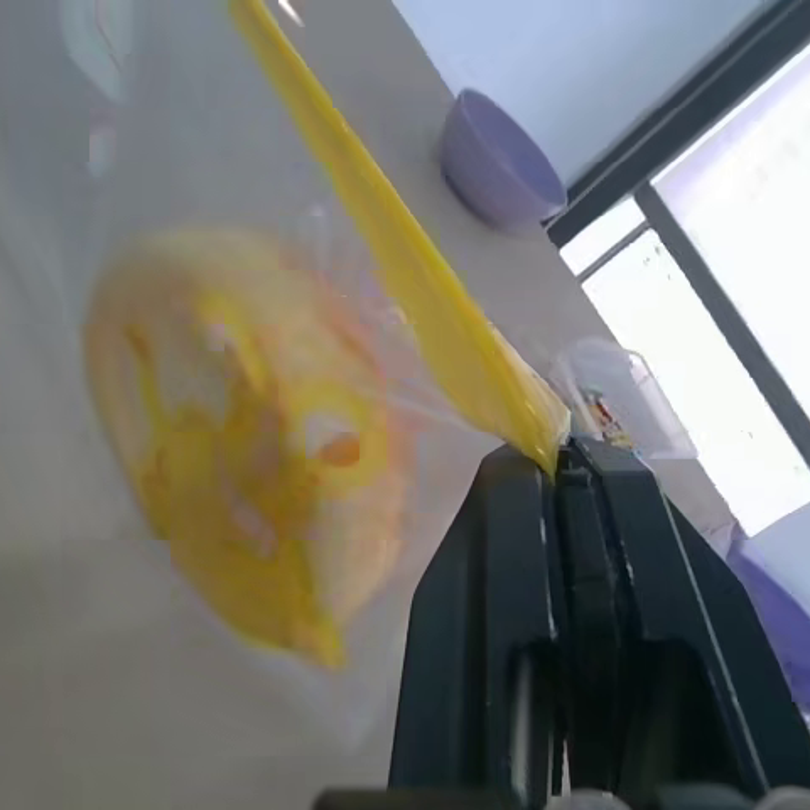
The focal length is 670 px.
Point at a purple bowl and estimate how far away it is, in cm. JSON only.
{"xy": [496, 167], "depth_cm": 52.4}
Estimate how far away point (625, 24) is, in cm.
84.0
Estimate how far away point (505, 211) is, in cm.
55.1
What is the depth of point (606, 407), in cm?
52.1
